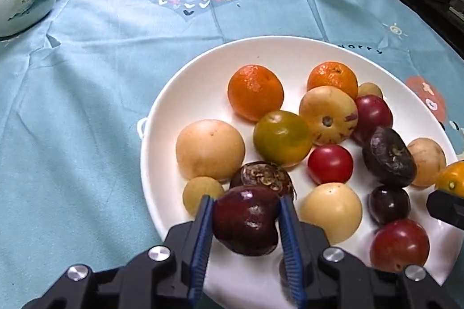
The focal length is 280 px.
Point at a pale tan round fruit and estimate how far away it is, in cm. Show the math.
Position in the image: (209, 146)
Endpoints: (175, 150), (244, 150)
Span in the image = 244 - 175 = 69 px
Real span ≈ 4.4 cm
Distance = focal length * real span / span in the image = 280 * 4.4 / 69 = 17.9 cm
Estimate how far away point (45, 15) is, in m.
0.31
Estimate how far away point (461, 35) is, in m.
0.78
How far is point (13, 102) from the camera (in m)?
0.20
